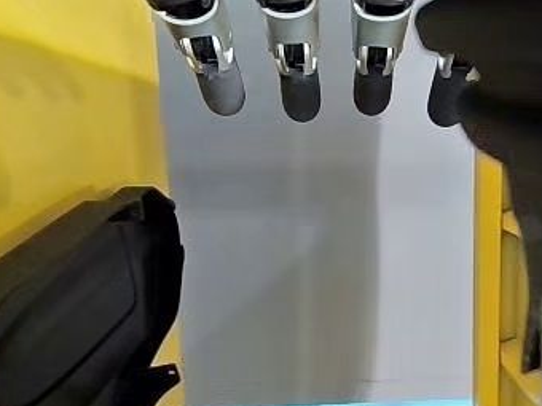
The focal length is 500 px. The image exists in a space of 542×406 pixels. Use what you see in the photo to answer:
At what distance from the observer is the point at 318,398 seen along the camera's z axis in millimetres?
701

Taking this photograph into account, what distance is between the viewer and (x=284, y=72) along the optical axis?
0.185 m

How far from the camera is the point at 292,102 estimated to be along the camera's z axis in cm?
20.0

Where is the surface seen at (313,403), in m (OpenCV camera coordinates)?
(0.061, 0.290, 0.703)

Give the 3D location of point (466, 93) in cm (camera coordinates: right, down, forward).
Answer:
(2.5, -1.4, 6.2)

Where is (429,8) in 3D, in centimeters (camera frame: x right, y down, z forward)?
(2.0, -2.5, 6.3)

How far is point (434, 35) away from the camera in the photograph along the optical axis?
0.205 ft

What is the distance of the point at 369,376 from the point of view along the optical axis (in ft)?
2.273

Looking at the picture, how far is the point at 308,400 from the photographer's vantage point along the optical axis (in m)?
0.702

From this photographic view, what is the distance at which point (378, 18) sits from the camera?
13.7 cm

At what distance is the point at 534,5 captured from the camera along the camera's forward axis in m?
0.048

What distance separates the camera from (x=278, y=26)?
16.1 centimetres
